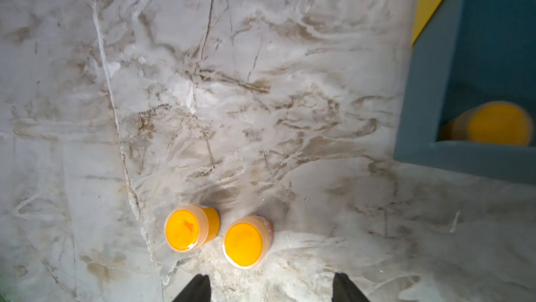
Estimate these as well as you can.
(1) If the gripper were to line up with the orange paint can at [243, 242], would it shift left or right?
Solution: Left.
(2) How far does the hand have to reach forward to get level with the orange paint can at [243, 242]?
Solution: About 4.5cm.
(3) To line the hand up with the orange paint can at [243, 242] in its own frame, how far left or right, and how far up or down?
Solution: 2.1cm left, 2.1cm down.
